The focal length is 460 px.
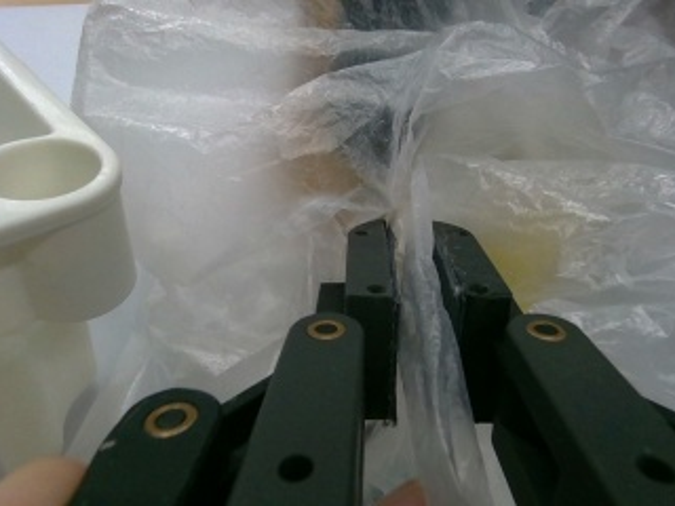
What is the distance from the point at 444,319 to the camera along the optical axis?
0.083 m

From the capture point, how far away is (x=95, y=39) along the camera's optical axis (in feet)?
0.544

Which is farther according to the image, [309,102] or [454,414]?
[309,102]

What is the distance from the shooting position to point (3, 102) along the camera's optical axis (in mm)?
92

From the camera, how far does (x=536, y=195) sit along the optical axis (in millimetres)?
160

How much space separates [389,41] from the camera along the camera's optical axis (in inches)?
6.45

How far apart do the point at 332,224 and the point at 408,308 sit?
0.059 meters

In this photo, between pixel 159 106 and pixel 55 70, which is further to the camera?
pixel 55 70

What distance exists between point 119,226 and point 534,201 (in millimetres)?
135

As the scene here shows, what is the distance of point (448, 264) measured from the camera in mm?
88

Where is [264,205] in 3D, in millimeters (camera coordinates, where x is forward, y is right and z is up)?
(158, -25, 16)

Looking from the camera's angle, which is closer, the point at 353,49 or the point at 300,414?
the point at 300,414

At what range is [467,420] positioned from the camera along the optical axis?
7.5cm

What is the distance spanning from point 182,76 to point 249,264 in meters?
0.074

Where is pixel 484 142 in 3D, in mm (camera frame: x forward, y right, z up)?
(162, 53, 40)

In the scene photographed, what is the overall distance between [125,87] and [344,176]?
0.085 m

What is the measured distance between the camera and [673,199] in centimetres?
17.0
